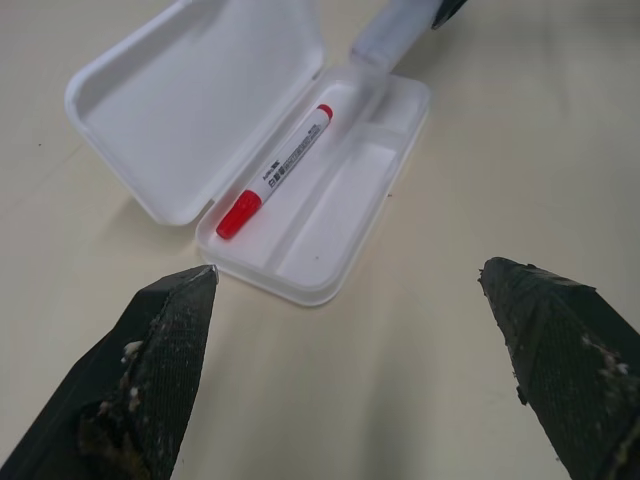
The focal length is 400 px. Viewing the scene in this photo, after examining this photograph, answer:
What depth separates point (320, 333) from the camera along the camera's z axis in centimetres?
19.9

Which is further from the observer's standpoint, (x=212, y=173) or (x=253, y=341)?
(x=212, y=173)

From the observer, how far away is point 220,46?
0.761ft

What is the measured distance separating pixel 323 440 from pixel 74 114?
0.579 feet

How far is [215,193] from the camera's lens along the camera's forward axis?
243mm

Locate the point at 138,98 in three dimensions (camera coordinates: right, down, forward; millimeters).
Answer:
(-90, -71, 194)

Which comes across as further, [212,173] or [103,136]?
[212,173]

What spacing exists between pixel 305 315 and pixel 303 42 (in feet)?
0.699

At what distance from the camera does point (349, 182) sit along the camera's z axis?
25.3 cm

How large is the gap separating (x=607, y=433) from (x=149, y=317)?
0.254ft

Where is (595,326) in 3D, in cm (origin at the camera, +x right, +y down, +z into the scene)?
(4.6, 1.4, 6.6)

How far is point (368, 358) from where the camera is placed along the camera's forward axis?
0.191 m

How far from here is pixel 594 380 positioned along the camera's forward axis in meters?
0.063

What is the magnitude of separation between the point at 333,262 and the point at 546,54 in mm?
265

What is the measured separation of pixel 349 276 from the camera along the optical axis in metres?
0.217

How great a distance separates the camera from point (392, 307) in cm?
20.5

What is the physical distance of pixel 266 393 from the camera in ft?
0.600

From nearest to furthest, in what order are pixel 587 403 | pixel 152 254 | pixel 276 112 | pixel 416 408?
pixel 587 403 → pixel 416 408 → pixel 152 254 → pixel 276 112

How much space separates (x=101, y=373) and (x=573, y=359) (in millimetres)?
78

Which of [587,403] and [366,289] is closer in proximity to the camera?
[587,403]

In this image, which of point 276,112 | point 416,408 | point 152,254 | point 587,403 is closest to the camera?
point 587,403

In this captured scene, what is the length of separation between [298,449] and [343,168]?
0.167m

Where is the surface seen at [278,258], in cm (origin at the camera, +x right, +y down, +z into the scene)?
(-2.4, 0.9, 22.2)
